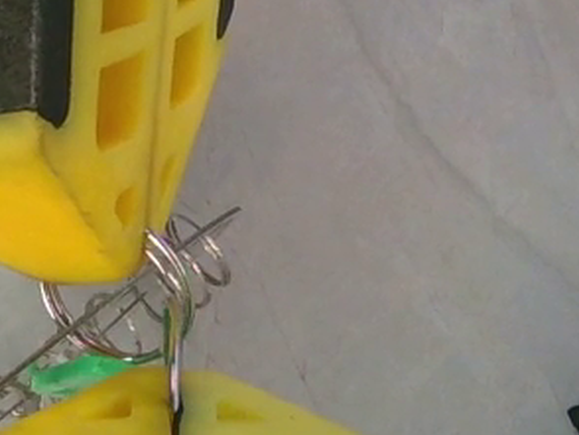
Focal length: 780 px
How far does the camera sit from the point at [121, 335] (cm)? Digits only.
27.0
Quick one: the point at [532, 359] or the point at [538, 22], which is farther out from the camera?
point at [538, 22]
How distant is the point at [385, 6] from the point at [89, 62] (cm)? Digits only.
39.0
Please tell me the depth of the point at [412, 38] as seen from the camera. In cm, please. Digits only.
43.9
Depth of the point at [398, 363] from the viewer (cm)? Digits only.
33.3
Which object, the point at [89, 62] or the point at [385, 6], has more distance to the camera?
point at [385, 6]
